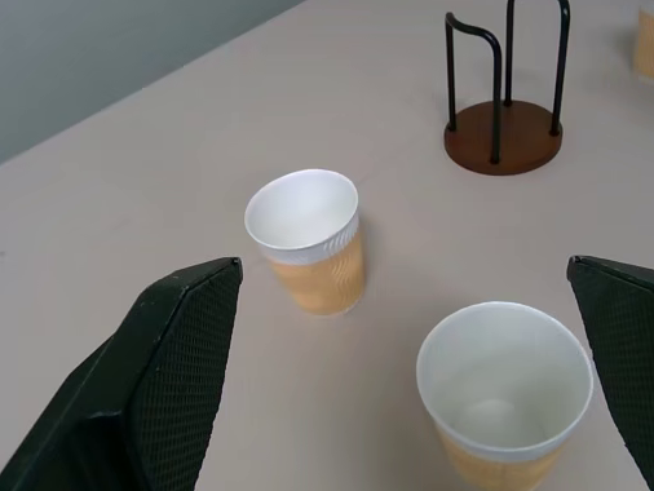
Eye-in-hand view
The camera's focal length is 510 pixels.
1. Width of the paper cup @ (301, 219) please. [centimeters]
7 centimeters.
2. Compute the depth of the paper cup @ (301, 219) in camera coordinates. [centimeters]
35 centimeters.
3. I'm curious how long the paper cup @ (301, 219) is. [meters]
0.10 meters.
